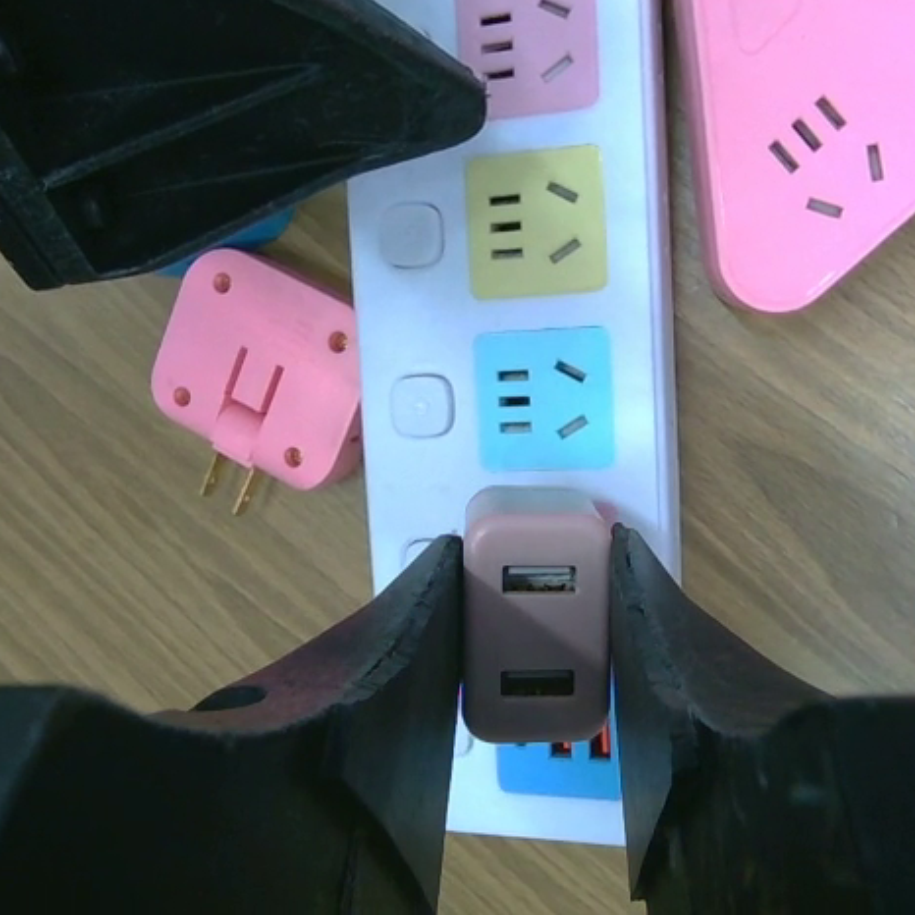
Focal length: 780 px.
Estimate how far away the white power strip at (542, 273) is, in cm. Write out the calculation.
Physical span ≈ 7.6 cm
Edge pixels: (356, 281), (668, 269)
Span in pixels = √((668 − 356)² + (281 − 269)²) = 312 px
Distance = focal length × physical span / span in pixels = 780 × 7.6 / 312 = 19.0 cm
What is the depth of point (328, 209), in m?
0.223
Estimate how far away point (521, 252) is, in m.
0.182
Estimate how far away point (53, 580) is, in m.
0.262
